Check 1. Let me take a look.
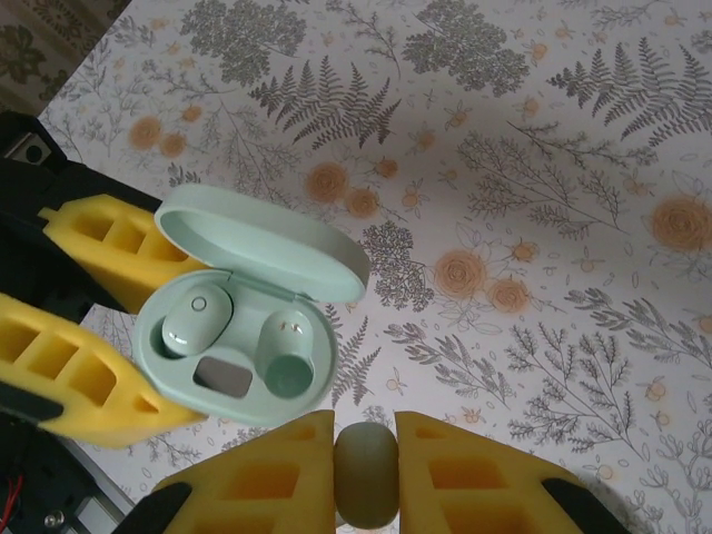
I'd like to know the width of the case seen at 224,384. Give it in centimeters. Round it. around 5 cm
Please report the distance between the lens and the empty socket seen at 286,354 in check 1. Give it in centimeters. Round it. around 13 cm
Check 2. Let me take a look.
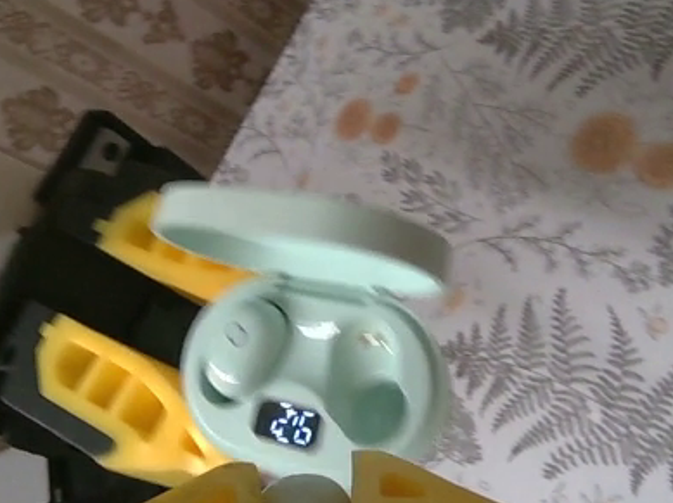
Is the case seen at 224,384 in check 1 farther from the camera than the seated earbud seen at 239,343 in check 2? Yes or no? no
